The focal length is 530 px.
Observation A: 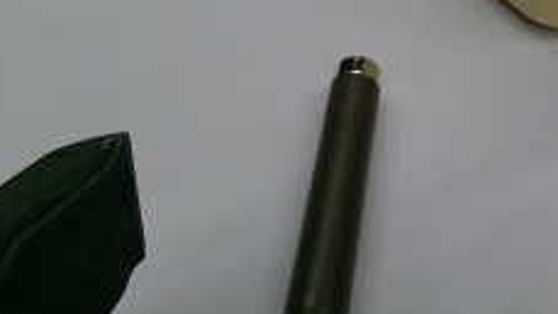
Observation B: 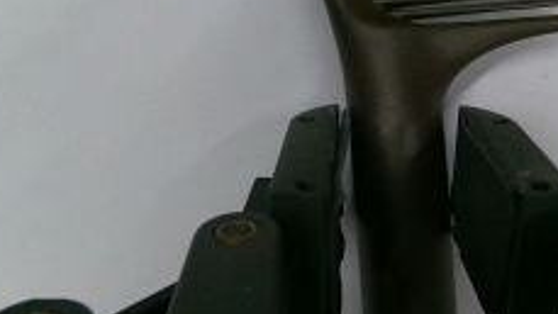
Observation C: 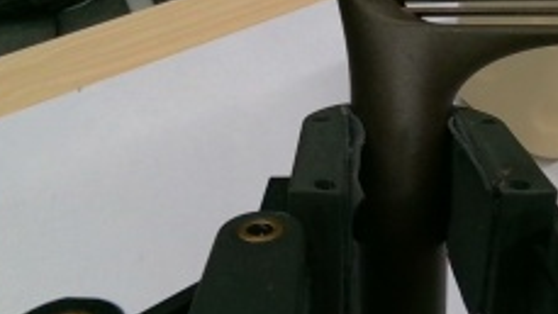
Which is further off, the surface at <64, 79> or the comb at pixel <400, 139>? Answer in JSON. {"value": "surface at <64, 79>"}
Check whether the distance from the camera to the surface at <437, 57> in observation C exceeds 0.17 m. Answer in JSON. {"value": false}
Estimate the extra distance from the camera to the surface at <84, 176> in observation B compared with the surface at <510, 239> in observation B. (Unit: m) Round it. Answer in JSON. {"value_m": 0.06}
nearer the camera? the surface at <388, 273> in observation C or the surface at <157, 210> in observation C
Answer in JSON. {"value": "surface at <388, 273> in observation C"}
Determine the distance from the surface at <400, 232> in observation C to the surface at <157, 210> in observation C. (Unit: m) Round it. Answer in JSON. {"value_m": 0.18}
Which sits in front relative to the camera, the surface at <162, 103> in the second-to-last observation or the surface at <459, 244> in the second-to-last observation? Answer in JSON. {"value": "surface at <459, 244> in the second-to-last observation"}
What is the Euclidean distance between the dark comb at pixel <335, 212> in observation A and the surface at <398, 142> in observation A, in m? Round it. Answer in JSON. {"value_m": 0.05}
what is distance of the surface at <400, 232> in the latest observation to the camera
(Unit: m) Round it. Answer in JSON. {"value_m": 0.10}
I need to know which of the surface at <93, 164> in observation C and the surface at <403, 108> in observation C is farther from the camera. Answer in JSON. {"value": "surface at <93, 164> in observation C"}
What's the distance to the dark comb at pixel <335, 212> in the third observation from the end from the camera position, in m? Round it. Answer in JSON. {"value_m": 0.16}
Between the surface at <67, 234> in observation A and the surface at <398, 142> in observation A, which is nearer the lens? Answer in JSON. {"value": "surface at <67, 234> in observation A"}
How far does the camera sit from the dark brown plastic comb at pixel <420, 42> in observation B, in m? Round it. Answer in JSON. {"value_m": 0.09}
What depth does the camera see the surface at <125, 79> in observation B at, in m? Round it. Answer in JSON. {"value_m": 0.12}
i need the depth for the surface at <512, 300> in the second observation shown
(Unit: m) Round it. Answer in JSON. {"value_m": 0.07}
